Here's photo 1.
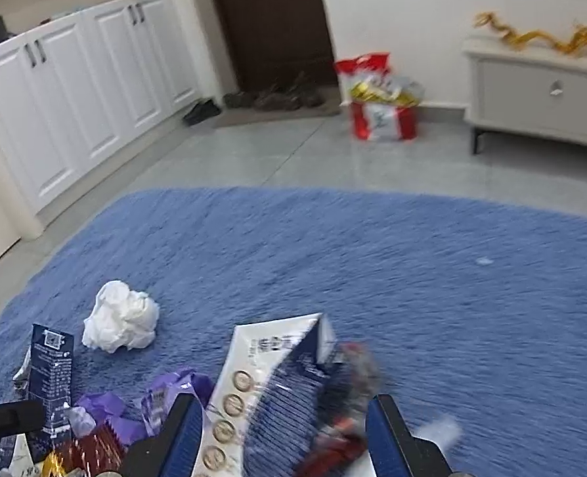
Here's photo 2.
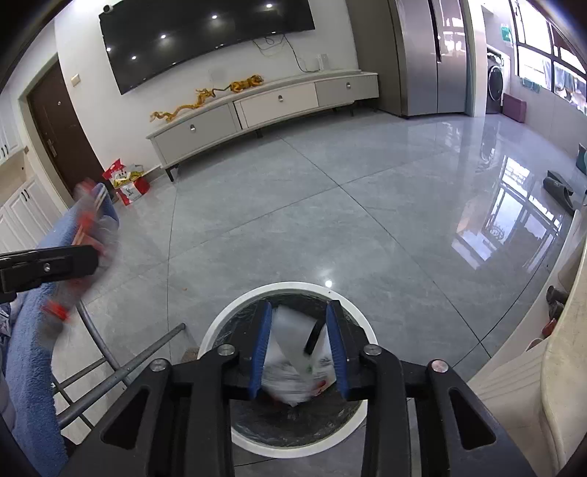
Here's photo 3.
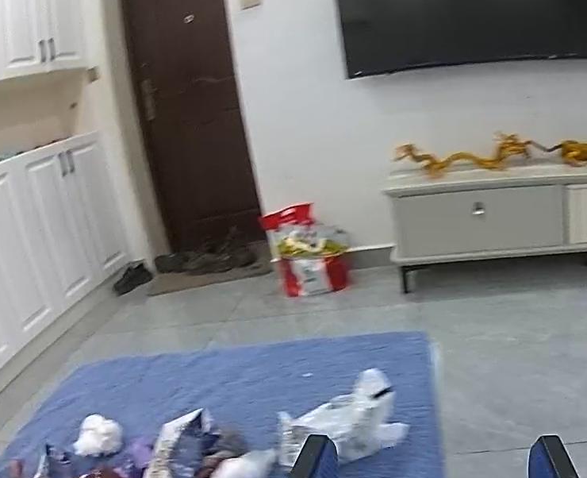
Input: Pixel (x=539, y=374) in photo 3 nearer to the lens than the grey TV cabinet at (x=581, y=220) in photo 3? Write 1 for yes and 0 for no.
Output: 1
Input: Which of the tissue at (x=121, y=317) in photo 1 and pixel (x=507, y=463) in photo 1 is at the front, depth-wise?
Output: Out of the tissue at (x=121, y=317) in photo 1 and pixel (x=507, y=463) in photo 1, closest to the camera is pixel (x=507, y=463) in photo 1.
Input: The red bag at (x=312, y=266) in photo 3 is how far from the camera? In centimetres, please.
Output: Measured from the camera, the red bag at (x=312, y=266) in photo 3 is 193.3 centimeters away.
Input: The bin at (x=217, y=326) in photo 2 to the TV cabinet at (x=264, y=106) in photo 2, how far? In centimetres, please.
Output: The bin at (x=217, y=326) in photo 2 and the TV cabinet at (x=264, y=106) in photo 2 sit about 149.1 centimeters from each other.
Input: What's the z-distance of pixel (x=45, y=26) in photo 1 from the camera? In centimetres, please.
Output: The z-distance from the camera to pixel (x=45, y=26) in photo 1 is 149.6 centimeters.
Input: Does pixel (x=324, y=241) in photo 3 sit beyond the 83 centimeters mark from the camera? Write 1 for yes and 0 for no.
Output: 1
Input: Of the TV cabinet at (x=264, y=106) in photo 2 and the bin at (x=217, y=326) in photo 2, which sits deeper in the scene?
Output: Comparing the bin at (x=217, y=326) in photo 2 and the TV cabinet at (x=264, y=106) in photo 2, the more distant object is the TV cabinet.
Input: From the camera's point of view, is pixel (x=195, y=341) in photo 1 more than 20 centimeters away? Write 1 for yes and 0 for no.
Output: 1
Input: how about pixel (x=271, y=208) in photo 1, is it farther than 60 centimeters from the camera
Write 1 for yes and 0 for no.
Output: 0
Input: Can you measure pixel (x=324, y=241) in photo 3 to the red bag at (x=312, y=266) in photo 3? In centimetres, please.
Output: Between pixel (x=324, y=241) in photo 3 and the red bag at (x=312, y=266) in photo 3, the distance is 11.6 centimeters.
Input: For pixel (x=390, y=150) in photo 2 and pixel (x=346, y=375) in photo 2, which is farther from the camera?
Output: Ranking pixel (x=390, y=150) in photo 2 and pixel (x=346, y=375) in photo 2 by depth, the farther comes out as pixel (x=390, y=150) in photo 2.
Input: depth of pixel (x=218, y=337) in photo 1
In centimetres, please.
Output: The range from the camera to pixel (x=218, y=337) in photo 1 is 24.7 centimeters.
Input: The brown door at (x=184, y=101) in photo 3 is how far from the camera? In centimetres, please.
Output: The camera is separated from the brown door at (x=184, y=101) in photo 3 by 280.4 centimeters.
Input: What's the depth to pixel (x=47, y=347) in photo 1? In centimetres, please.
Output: The estimated depth of pixel (x=47, y=347) in photo 1 from the camera is 24.5 centimeters.
